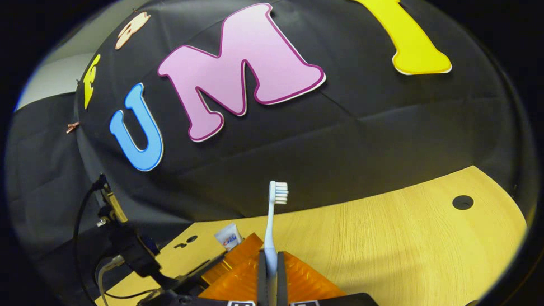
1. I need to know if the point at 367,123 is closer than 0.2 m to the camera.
No.
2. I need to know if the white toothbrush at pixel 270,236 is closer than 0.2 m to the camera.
Yes.
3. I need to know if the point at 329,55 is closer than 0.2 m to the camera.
No.
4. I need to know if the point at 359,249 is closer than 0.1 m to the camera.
No.
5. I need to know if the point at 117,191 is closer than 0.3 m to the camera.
No.
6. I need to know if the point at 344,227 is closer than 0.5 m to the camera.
Yes.
